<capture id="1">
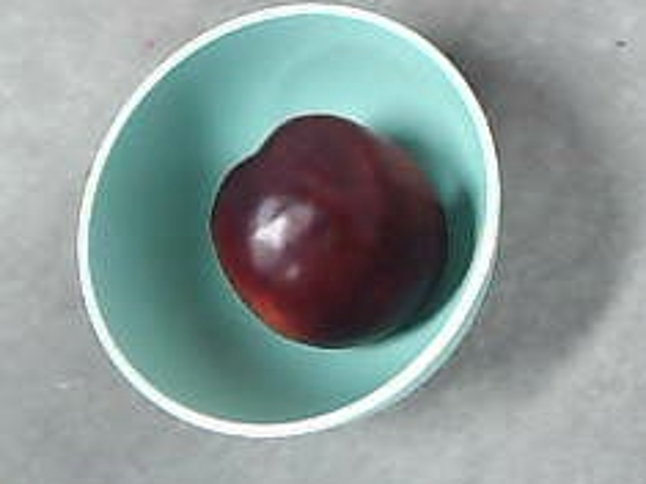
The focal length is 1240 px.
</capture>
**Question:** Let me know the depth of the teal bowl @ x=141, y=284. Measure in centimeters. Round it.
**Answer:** 37 cm.

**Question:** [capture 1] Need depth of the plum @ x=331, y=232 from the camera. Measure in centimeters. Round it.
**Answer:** 32 cm.

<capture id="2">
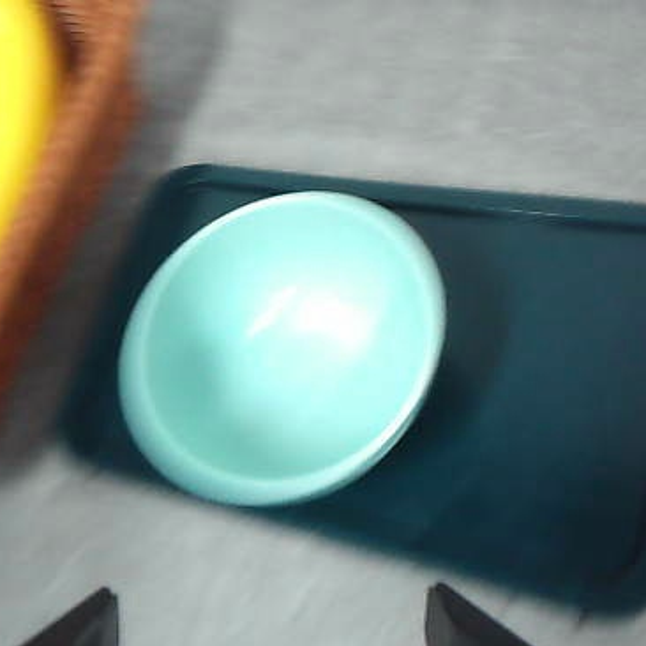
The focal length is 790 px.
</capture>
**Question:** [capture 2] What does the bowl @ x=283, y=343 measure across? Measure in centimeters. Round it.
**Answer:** 13 cm.

